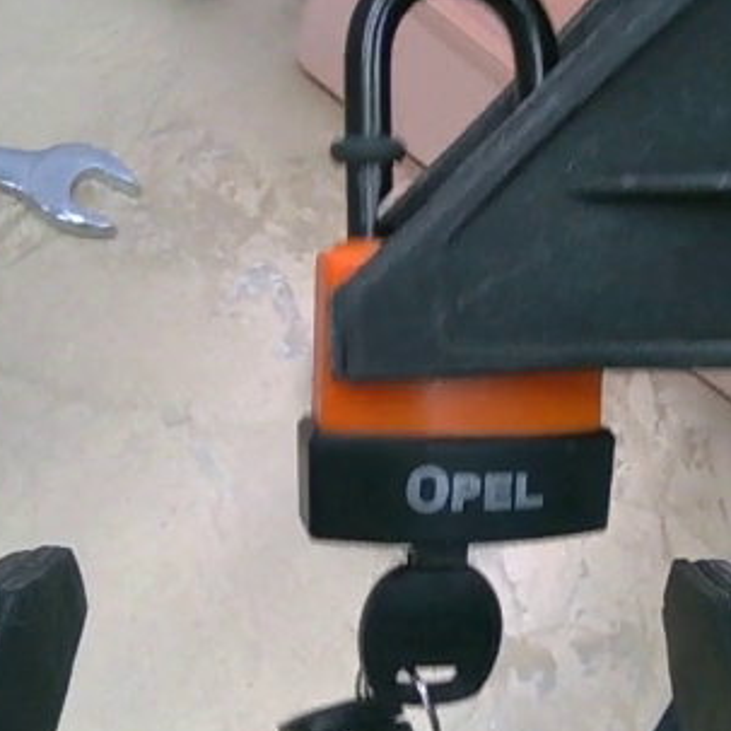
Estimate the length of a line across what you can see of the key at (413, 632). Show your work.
Real size ~ 2.1 cm
Endpoints: (360, 629), (500, 637)
Size in pixels = sqrt((500 - 360)**2 + (637 - 629)**2) = 140 px
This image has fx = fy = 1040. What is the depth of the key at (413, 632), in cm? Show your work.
Depth = focal length * real size / size in pixels = 1040 * 2.1 / 140 = 15.6 cm
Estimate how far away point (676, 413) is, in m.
0.583
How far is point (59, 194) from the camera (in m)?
0.475
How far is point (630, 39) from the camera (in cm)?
13.0
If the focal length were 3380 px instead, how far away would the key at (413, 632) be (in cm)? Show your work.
Depth = focal length * real size / size in pixels = 3380 * 2.1 / 140 = 50.7 cm
